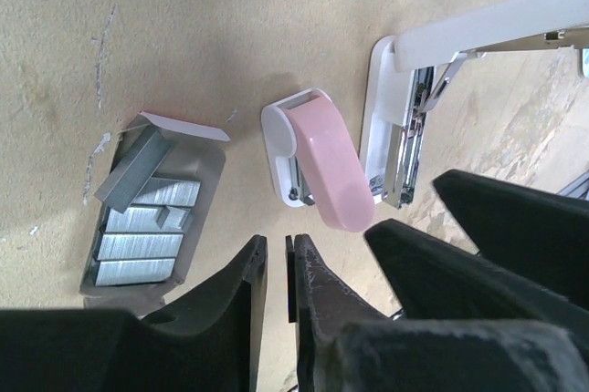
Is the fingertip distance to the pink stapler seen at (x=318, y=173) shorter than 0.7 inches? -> nope
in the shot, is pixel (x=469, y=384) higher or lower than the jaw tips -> lower
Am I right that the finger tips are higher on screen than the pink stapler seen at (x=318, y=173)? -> nope
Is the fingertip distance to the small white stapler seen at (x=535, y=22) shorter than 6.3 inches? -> yep
